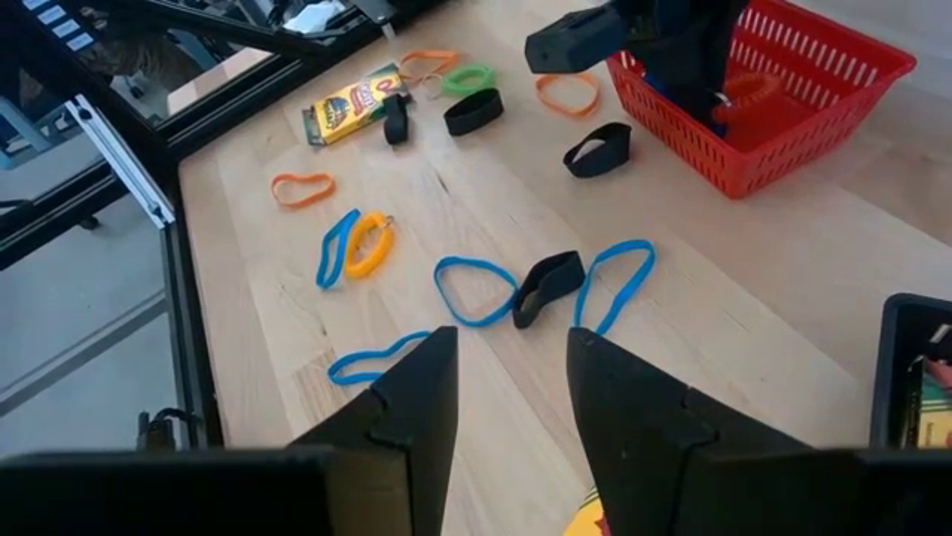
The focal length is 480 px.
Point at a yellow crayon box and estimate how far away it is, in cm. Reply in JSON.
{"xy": [348, 109], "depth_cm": 49.8}
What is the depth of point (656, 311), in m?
0.29
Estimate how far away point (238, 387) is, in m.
0.35
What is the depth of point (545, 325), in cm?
30.5
